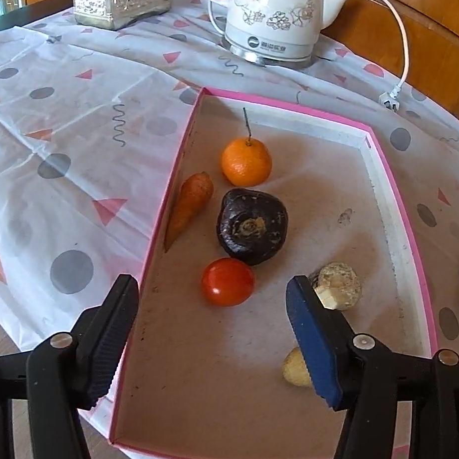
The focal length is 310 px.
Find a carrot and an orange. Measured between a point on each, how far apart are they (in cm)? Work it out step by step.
Carrot: at (195, 192), depth ≈ 21.2 cm
Orange: at (245, 159), depth ≈ 22.8 cm
Offset across the image ≈ 4.4 cm
Depth offset = 22.8 - 21.2 = 1.6 cm
Distance = √(offset across the image² + depth offset²) = √(4.4² + 1.6²) = 4.7 cm
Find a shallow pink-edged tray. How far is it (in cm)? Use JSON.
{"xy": [203, 393], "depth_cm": 14.4}
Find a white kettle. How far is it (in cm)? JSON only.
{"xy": [278, 8], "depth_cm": 35.6}
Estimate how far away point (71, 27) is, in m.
0.452
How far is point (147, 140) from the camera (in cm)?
27.5
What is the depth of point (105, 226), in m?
0.207
